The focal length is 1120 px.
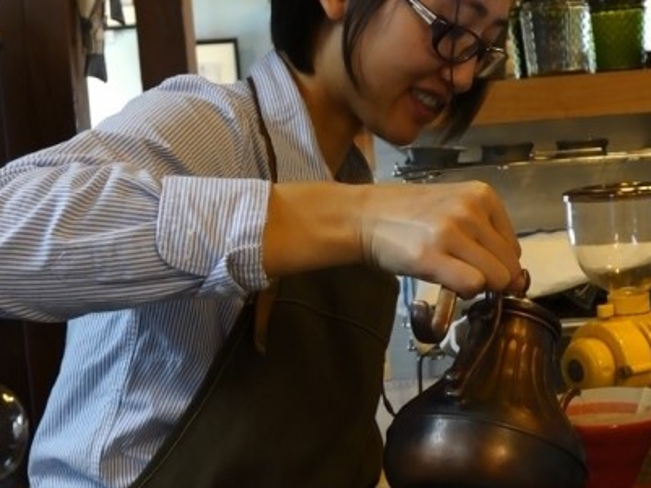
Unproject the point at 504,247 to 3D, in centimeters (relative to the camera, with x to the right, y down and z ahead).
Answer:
(12, 0, 73)

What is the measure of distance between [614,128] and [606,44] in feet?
0.74

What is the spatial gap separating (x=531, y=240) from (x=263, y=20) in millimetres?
1938

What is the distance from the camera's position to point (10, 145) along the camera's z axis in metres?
1.69

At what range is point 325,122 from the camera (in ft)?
3.30

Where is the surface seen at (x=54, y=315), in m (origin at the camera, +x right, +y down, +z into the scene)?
(-0.17, 0.05, 0.72)

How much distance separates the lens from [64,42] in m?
1.70

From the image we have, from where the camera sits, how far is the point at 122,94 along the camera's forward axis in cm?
223

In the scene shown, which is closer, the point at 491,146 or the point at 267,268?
the point at 267,268

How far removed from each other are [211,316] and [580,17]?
929 millimetres

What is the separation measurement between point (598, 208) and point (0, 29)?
926mm

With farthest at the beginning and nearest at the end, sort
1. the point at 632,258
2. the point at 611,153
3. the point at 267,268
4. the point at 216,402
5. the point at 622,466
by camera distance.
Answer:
1. the point at 611,153
2. the point at 632,258
3. the point at 622,466
4. the point at 216,402
5. the point at 267,268

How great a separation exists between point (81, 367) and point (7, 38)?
0.95m

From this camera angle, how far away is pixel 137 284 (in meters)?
0.69

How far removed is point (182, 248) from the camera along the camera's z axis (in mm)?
676

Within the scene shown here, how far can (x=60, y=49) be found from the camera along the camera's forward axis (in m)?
1.70

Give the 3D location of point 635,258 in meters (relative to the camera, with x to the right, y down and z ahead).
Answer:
(0.40, 0.02, 1.44)

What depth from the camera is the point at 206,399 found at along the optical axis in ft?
2.88

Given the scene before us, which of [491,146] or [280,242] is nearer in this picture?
[280,242]

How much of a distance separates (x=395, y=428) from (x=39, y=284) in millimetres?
257

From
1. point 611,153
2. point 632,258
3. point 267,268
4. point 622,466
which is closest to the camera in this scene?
point 267,268

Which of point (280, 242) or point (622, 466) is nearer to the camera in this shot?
point (280, 242)

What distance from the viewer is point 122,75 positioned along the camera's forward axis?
2165 mm
